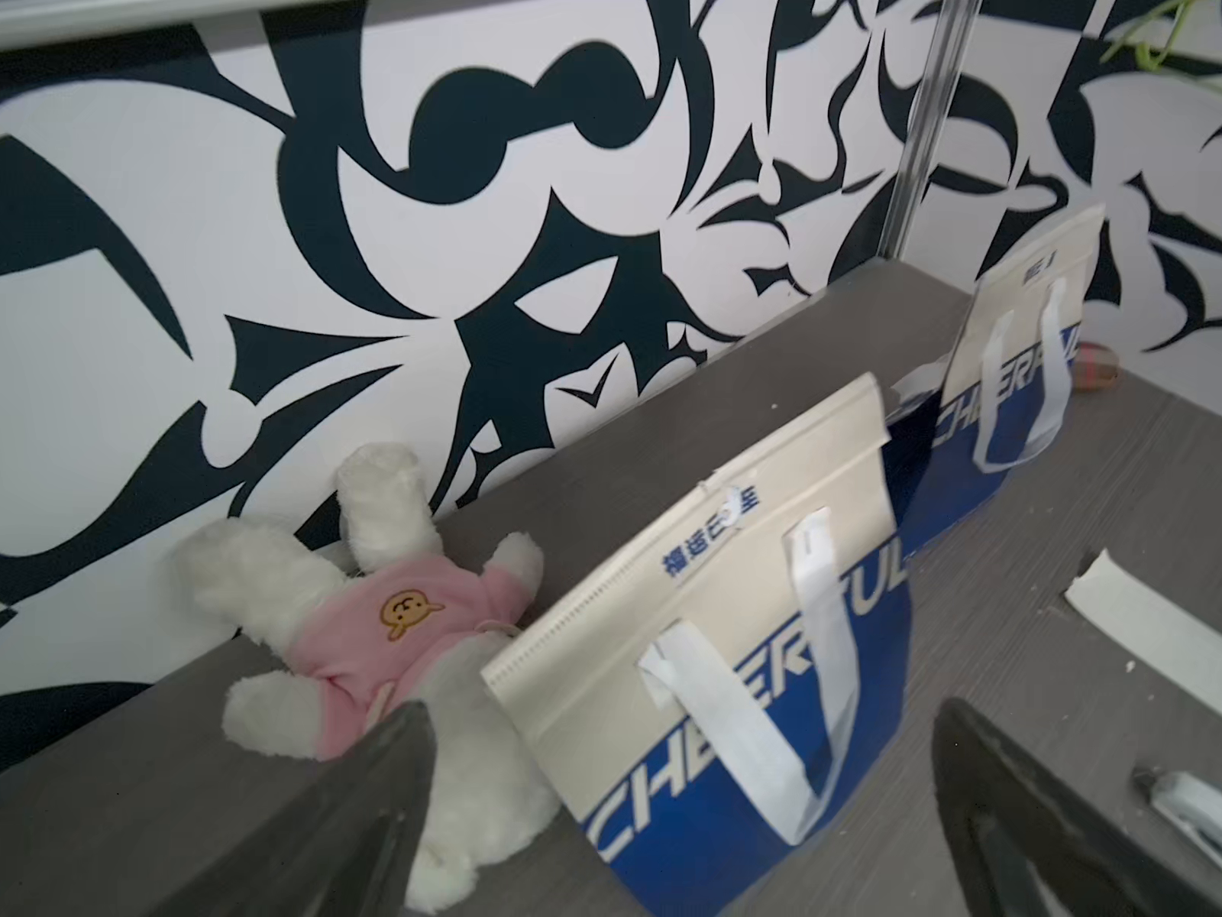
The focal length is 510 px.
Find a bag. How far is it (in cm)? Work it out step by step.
Pixel: (719, 602)
Edges: (569, 810), (900, 542)
Span in the image = √((900 − 569)² + (810 − 542)²) = 426 px
Physical span ≈ 20.0 cm
Distance = focal length × physical span / span in the image = 510 × 20.0 / 426 = 23.9 cm
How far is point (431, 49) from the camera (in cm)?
34.2
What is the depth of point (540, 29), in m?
0.377
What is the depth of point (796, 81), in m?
0.555
